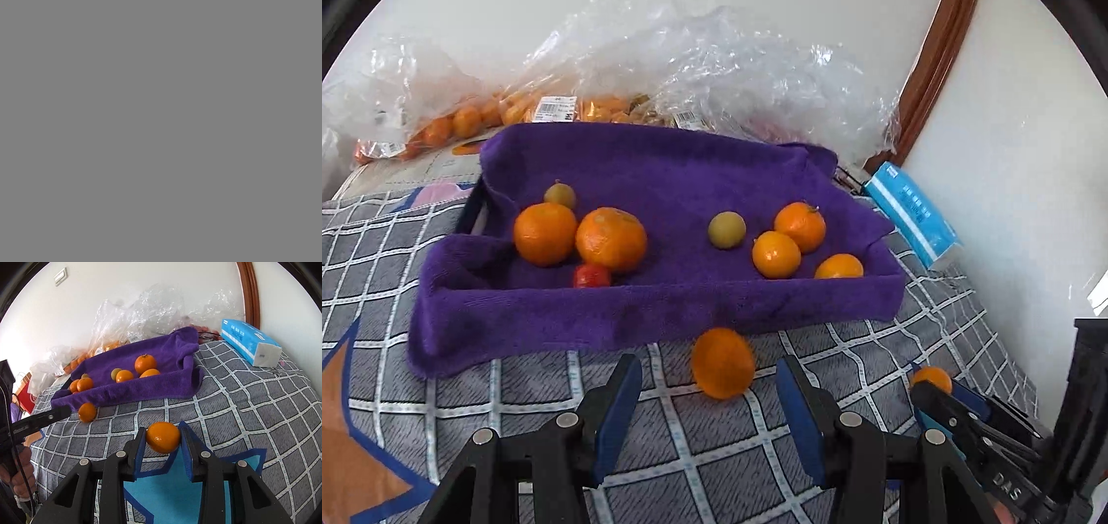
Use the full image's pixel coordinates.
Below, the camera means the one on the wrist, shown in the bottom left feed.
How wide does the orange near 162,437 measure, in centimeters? Approximately 3.1 cm.
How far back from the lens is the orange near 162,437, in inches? Approximately 4.0 in.
